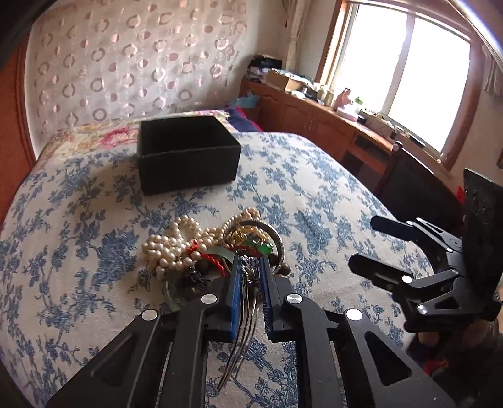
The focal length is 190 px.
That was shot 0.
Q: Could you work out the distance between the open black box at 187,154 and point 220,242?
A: 4.1 inches
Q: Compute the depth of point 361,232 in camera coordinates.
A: 9.9 inches
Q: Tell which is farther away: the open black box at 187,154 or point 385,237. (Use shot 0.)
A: Point 385,237
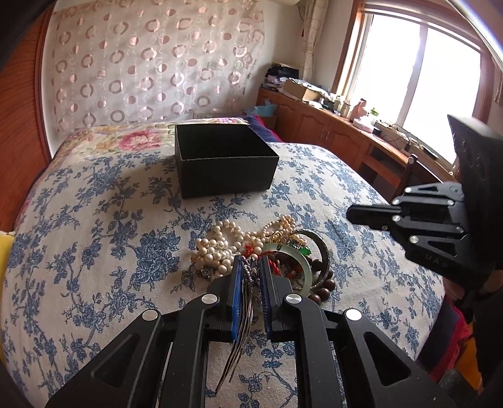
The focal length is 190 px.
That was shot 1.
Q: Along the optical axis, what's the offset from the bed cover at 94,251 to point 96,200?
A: 1.9 inches
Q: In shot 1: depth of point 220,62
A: 60.6 inches
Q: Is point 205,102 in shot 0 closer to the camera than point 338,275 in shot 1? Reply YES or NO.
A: NO
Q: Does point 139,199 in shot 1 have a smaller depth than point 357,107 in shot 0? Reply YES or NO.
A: YES
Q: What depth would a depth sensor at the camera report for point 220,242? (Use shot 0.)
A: 7.0 inches
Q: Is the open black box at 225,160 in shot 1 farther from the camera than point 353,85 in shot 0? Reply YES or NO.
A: NO
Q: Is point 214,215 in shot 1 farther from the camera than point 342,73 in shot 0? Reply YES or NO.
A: NO
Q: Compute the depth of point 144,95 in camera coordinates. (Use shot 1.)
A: 56.4 inches
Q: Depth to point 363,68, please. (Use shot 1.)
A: 50.1 inches
